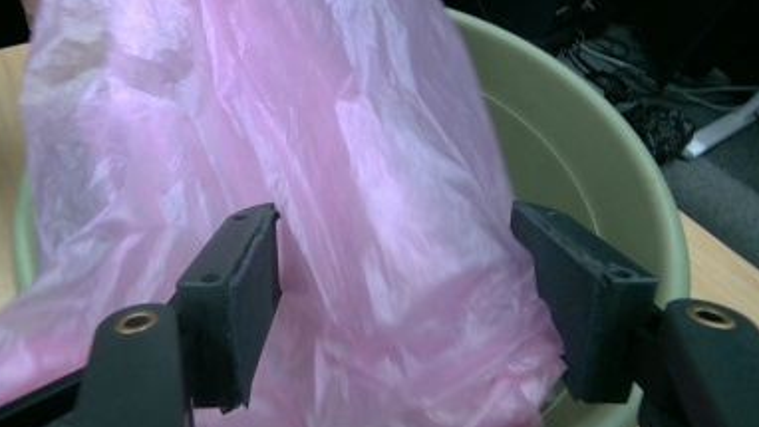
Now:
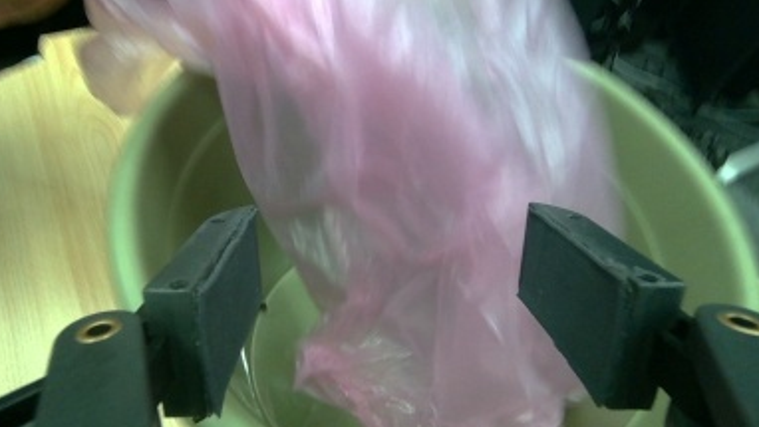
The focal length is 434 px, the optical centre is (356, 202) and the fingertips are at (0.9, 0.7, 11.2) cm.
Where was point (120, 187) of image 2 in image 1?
[23, 185]
